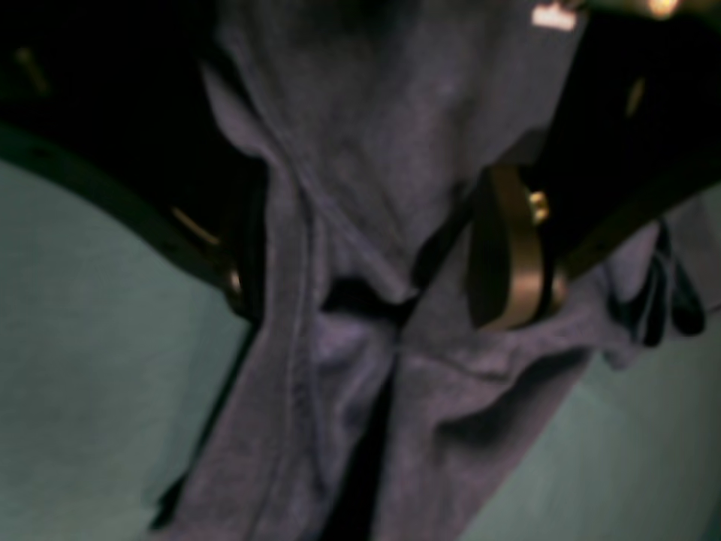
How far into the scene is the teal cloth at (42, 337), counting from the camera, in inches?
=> 3.3 in.
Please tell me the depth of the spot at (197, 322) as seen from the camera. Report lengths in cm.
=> 10.1 cm.
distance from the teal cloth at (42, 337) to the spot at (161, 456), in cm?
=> 3.6 cm.
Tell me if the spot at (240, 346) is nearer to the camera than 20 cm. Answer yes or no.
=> Yes.
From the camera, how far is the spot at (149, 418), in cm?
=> 9.5 cm.
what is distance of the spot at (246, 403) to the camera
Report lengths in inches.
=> 4.2 in.
